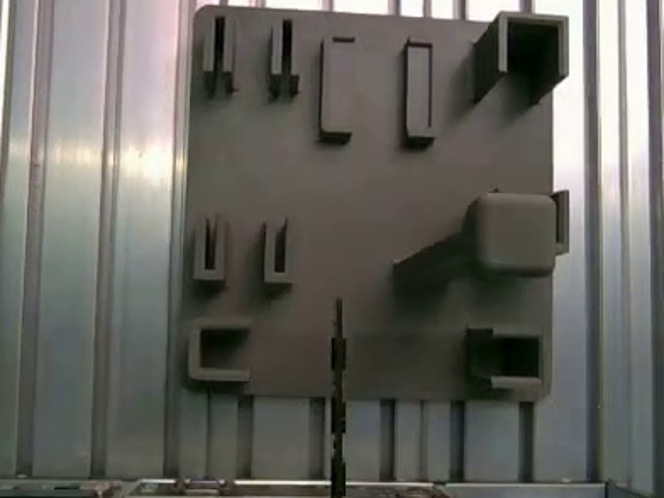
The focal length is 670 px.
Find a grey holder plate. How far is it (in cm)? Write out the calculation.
Position in the image: (371, 156)
Opposite edges: (372, 397), (381, 18)
Span in pixels = sqrt((381 - 372)^2 + (397 - 18)^2) = 379 px
Real span: about 21.5 cm
Depth = focal length * real span / span in pixels = 670 * 21.5 / 379 = 38.0 cm
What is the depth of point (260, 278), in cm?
36.8
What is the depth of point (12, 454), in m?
0.36
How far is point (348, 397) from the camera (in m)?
0.37
